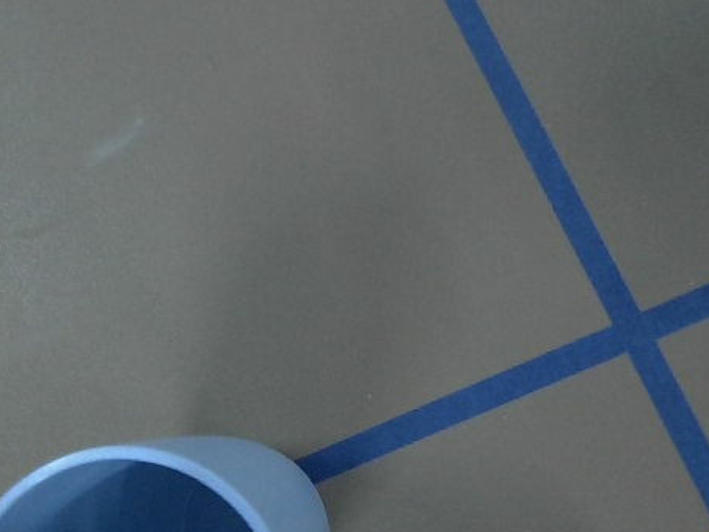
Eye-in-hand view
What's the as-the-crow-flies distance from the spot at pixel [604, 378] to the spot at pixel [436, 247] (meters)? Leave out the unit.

0.071

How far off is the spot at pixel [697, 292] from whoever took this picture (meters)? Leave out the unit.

0.247

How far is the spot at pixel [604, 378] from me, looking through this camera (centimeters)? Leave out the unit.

24.8

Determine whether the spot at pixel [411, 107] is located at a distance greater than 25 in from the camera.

No

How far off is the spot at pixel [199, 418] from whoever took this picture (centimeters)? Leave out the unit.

26.3

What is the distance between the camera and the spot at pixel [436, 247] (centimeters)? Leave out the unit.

25.9

